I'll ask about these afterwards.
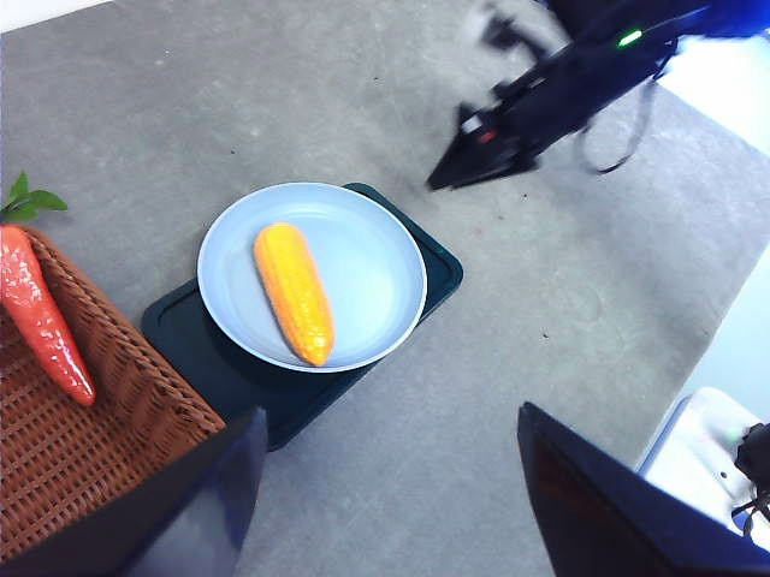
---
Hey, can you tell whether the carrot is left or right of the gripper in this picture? left
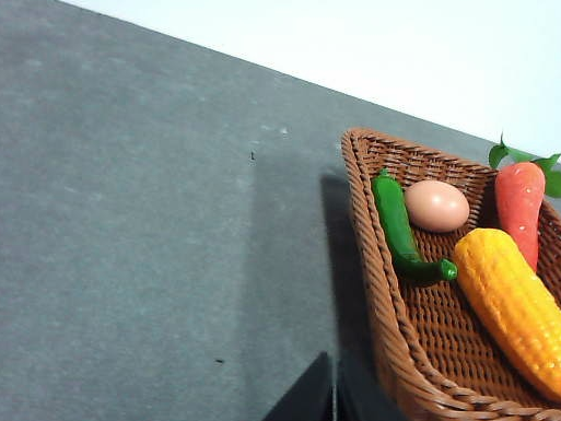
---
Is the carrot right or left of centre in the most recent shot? right
